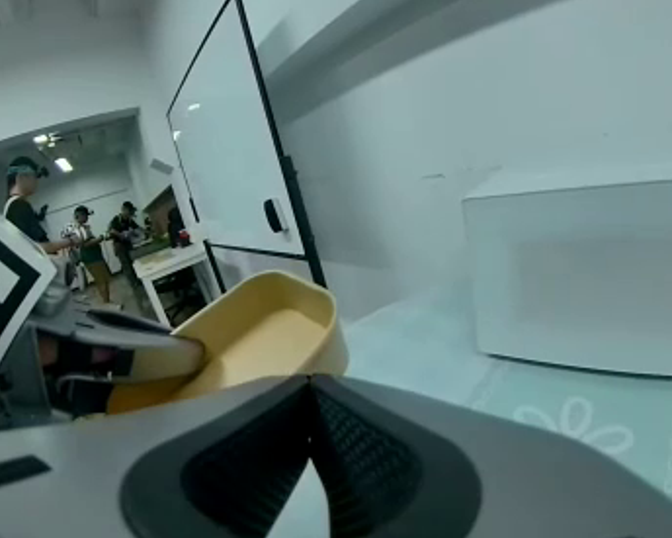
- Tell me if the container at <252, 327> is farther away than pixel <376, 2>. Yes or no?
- no
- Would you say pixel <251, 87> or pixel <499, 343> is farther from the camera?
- pixel <251, 87>
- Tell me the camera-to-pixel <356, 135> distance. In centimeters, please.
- approx. 95.2 cm
